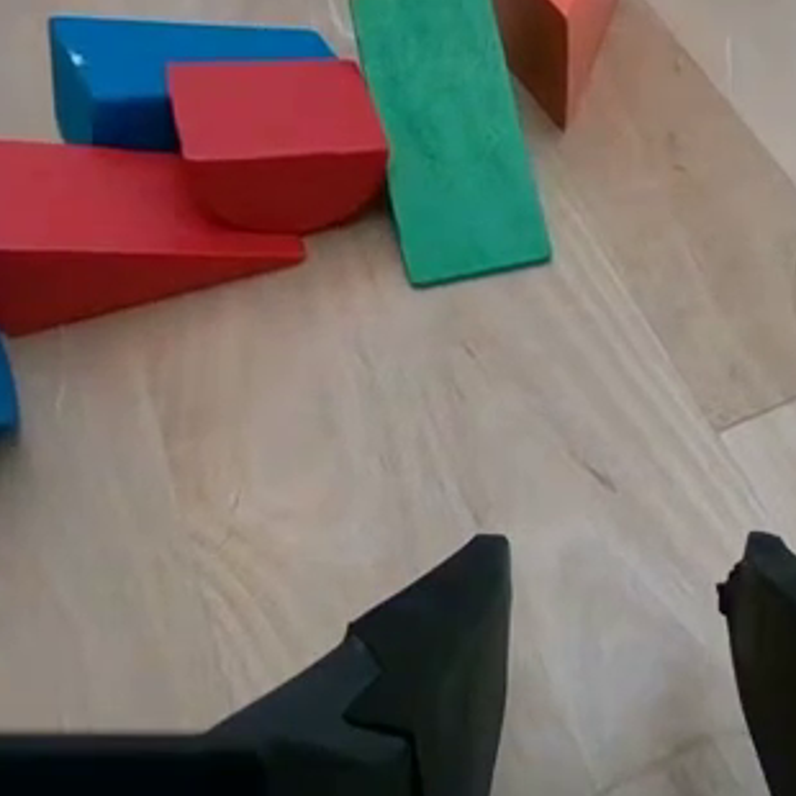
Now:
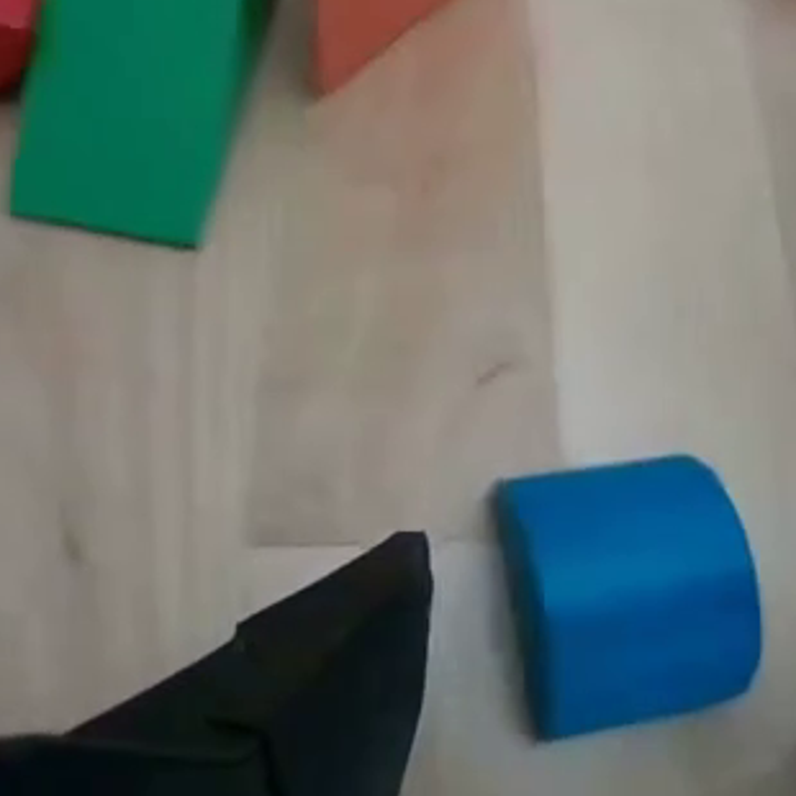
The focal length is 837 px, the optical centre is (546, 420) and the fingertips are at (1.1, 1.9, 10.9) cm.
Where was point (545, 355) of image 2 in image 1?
out of view
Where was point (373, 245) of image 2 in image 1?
[663, 211]
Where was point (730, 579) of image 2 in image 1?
out of view
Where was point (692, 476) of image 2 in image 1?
out of view
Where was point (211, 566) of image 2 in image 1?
[704, 454]
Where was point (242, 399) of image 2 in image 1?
[648, 341]
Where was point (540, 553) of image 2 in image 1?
out of view
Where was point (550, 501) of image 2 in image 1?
out of view
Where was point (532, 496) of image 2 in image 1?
out of view
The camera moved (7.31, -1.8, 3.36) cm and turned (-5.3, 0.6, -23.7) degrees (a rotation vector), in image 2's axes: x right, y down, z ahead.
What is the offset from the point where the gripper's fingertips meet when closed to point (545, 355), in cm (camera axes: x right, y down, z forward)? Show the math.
Same point in image 1: out of view, so can't triangulate
Depth ≈ 14.3 cm
Right of the camera = (x − centre x) × depth / focal length = (545 − 546) × 14.3 / 837 = 0.0 cm
Down from the camera = (y − centre y) × depth / focal length = (355 − 420) × 14.3 / 837 = -1.1 cm
Offset = (right, down, depth) − fingertips = (0.0, -1.1, 14.3) − (1.1, 1.9, 10.9) = (-1.1, -3.0, 3.4) cm
Between the fingers? no
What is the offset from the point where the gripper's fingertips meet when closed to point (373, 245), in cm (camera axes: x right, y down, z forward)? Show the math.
Same point in image 1: (663, 211)
Lens distortion: small
With the camera's turn undone = (663, 211) rotated by (5.3, -0.6, 23.7) degrees = (749, 195)
Shift in x = 749 − 373 = 376 px
Pixels from centre = 749 − 546 = 203 px
Depth = (focal length × move right − pixels from centre × move ahead) / shift = (837 × 7.31 − 203 × 3.36) / 376 = (6118.47 − 682.08) / 376 = 5436.39 / 376 = 14.5 cm
Right of the camera = (x − centre x) × depth / focal length = (373 − 546) × 14.5 / 837 = -3.0 cm
Down from the camera = (y − centre y) × depth / focal length = (245 − 420) × 14.5 / 837 = -3.0 cm
Offset = (right, down, depth) − fingertips = (-3.0, -3.0, 14.5) − (1.1, 1.9, 10.9) = (-4.1, -4.9, 3.6) cm
Between the fingers? no
